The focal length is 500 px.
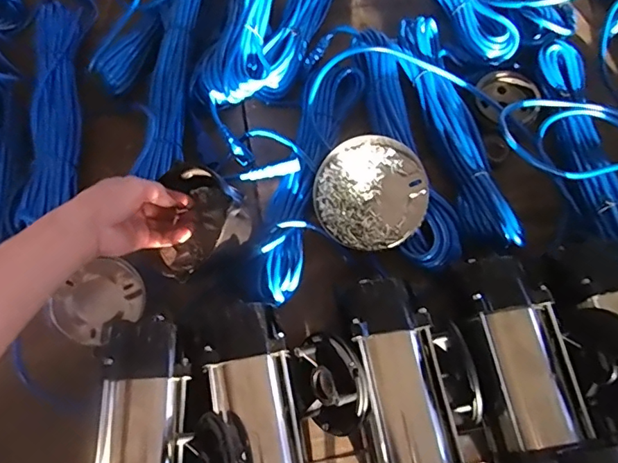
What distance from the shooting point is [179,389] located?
0.497m

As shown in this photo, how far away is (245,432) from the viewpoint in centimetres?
48.3

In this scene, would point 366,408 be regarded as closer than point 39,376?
Yes

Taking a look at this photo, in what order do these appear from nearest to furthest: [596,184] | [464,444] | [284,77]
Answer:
[464,444]
[596,184]
[284,77]

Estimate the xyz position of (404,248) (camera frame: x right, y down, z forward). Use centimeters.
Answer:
(11.6, 2.1, 60.4)

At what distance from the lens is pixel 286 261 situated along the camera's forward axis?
1.916 feet

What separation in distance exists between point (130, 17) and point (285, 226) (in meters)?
0.399

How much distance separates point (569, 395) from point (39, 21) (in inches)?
32.19

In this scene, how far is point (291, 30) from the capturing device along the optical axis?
0.714m

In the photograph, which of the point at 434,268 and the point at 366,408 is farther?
the point at 434,268

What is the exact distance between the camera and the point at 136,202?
0.503 metres

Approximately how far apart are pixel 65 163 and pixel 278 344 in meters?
0.385

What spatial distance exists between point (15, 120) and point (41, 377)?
343 mm

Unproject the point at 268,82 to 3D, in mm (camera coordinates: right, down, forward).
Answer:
(-55, -199, 662)

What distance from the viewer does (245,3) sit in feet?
2.224

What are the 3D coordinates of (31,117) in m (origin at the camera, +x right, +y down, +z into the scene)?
(-0.367, -0.151, 0.656)

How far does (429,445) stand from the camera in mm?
479

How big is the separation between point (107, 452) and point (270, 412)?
15.8 centimetres

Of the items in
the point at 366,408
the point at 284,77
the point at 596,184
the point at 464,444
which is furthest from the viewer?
the point at 284,77

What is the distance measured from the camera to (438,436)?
48.0 cm

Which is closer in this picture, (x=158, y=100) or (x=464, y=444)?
(x=464, y=444)

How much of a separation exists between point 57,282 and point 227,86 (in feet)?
1.107

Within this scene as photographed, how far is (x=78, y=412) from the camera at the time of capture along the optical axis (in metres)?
0.583
